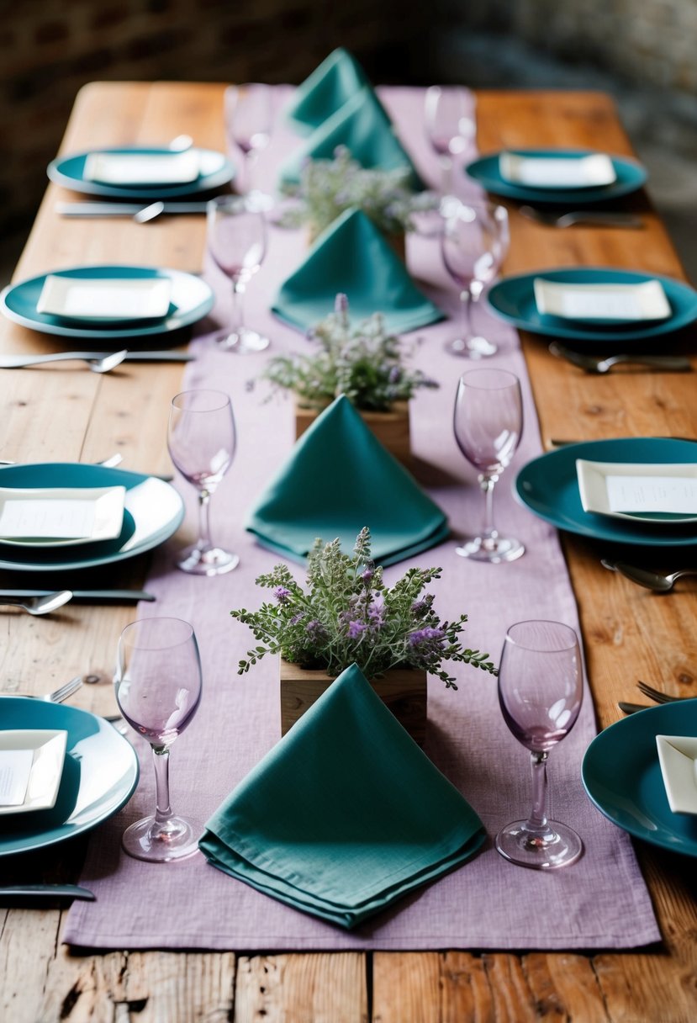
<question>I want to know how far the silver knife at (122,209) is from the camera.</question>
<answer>It's about 281.3 centimetres away.</answer>
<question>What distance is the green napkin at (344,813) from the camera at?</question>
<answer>Maybe 153.0 centimetres.</answer>
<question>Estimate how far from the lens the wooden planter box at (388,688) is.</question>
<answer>161.1 centimetres or so.</answer>
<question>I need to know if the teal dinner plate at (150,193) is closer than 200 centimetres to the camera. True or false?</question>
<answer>False</answer>
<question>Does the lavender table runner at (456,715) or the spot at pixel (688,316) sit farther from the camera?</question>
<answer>The spot at pixel (688,316) is deeper.</answer>
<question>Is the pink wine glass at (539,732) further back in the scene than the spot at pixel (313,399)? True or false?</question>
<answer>False</answer>
